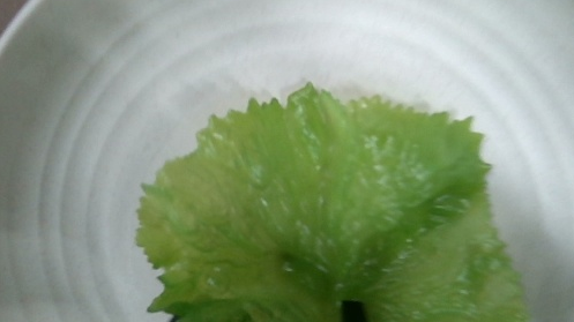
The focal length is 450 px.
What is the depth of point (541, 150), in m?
0.135
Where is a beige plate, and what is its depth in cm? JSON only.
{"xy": [99, 96], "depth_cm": 13.8}
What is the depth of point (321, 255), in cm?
13.2
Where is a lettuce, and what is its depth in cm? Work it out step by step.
Position in the image: (329, 236)
Endpoints: (149, 306), (491, 216)
Apparent span = sqrt((491 - 149)^2 + (306 - 216)^2) = 354 px
Actual span: about 10.4 cm
Distance = focal length * actual span / apparent span = 450 * 10.4 / 354 = 13.2 cm
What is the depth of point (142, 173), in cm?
15.1
